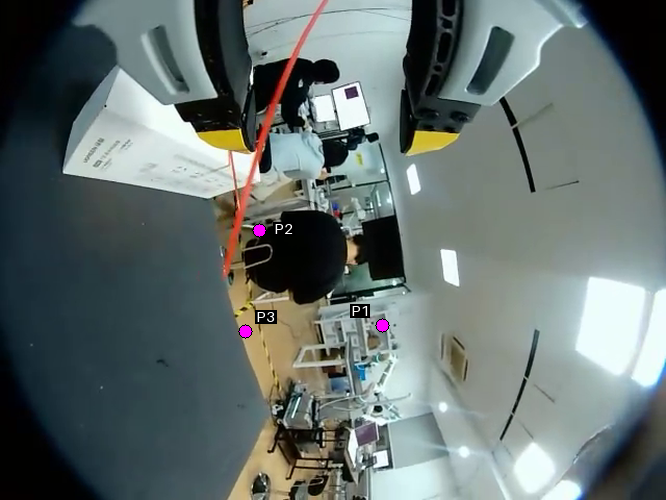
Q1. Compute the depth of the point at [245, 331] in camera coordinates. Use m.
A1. 1.69 m

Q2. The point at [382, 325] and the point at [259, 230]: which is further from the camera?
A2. the point at [382, 325]

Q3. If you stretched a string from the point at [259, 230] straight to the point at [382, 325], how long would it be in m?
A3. 3.31 m

